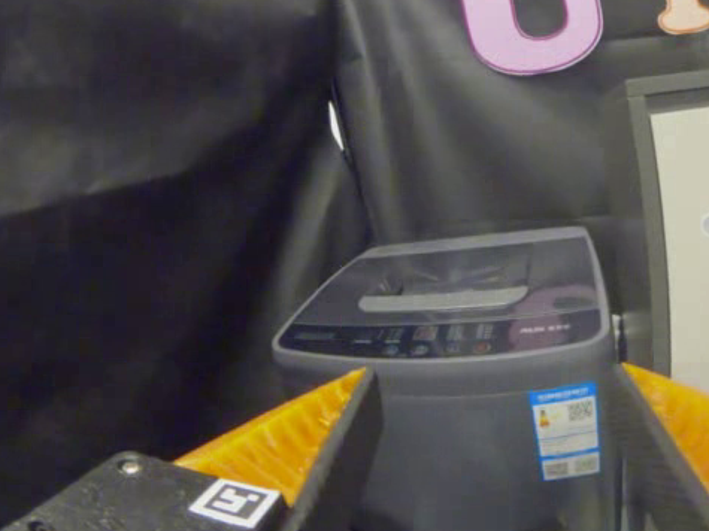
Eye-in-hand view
* **closest between the spot at pixel (x=279, y=193) and the spot at pixel (x=444, y=458):** The spot at pixel (x=444, y=458).
* **the spot at pixel (x=676, y=3) depth from viewpoint:** 18.4 centimeters.
* **lens-to-spot at pixel (x=157, y=157) distance:** 19.9 centimeters.
